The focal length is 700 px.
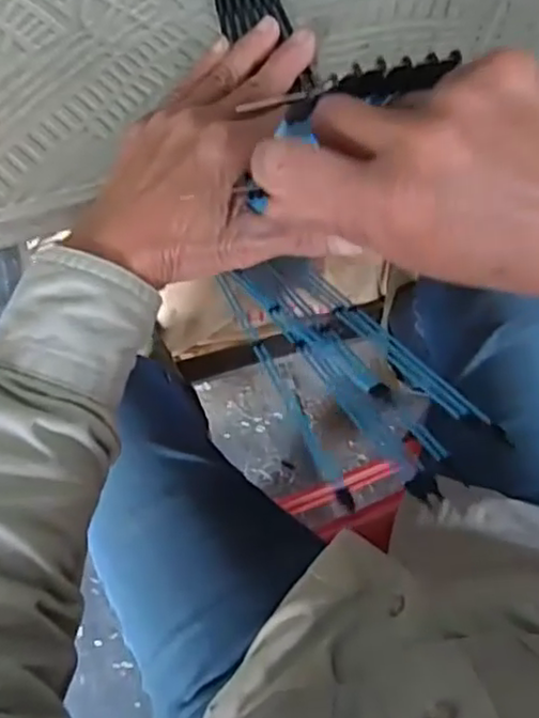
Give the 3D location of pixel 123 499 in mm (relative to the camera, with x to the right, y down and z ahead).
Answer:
(-104, 101, 514)

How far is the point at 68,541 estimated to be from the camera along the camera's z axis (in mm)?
295

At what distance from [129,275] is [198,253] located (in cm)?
3.2

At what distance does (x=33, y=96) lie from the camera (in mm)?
376

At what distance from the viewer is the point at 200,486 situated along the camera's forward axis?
1.756 ft

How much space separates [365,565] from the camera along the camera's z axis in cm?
41.0

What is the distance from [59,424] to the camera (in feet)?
0.96

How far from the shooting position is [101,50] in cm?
37.9

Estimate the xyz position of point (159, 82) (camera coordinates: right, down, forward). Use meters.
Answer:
(-0.057, -0.146, 0.371)

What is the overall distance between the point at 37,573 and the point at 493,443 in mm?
334

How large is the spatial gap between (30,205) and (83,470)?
148mm

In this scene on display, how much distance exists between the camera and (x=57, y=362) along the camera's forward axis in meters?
0.30

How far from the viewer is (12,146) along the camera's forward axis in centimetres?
37.1

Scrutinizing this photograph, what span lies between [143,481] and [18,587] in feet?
0.79

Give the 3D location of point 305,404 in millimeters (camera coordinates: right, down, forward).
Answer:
(57, 68, 1076)

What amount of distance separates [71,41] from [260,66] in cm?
10.7

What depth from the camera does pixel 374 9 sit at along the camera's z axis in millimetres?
373
